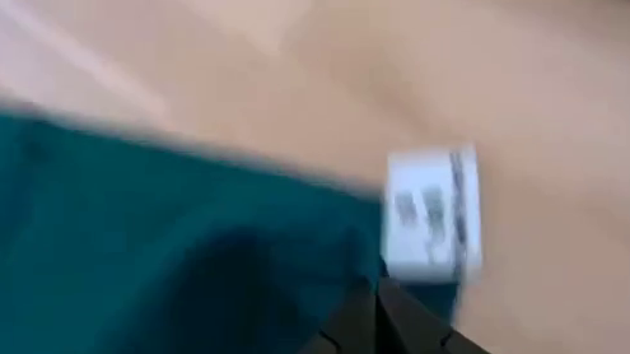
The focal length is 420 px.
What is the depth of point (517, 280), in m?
0.152
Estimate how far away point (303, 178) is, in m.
0.180
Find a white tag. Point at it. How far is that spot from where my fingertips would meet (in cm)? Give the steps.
Where the fingertips would meet: pixel (378, 298), depth ~ 10.9 cm
White tag: pixel (433, 255), depth ~ 15.9 cm
Forward = object depth - fingertip depth = 15.9 - 10.9 = 5.0 cm
Right of the fingertips ~ 2.6 cm
Down from the fingertips ~ -0.8 cm
Straight-line distance = sqrt(forward**2 + right**2 + down**2) = sqrt(5.0**2 + 2.6**2 + (-0.8)**2) = 5.7 cm
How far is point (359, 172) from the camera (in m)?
0.177
